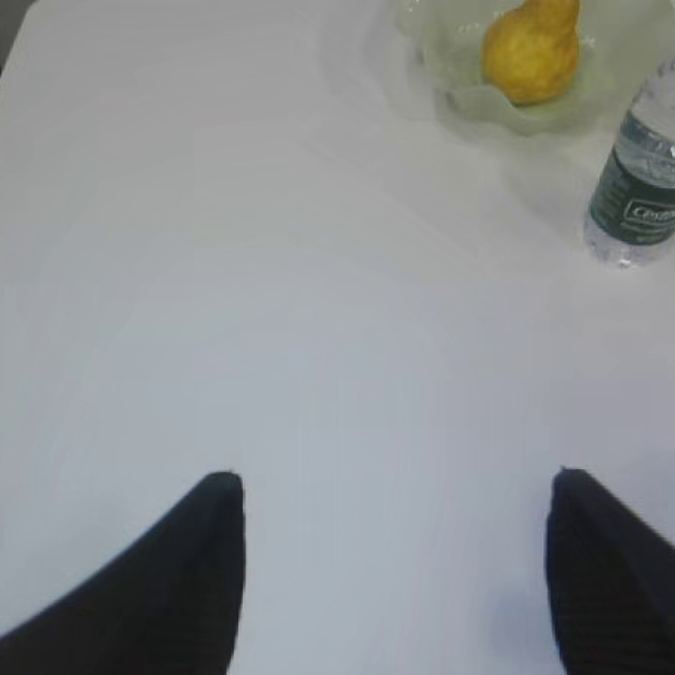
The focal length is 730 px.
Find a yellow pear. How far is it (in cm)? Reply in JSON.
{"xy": [529, 45], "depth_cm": 48.3}
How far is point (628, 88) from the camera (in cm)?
51.8
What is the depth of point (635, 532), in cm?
9.6
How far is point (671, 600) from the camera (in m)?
0.080
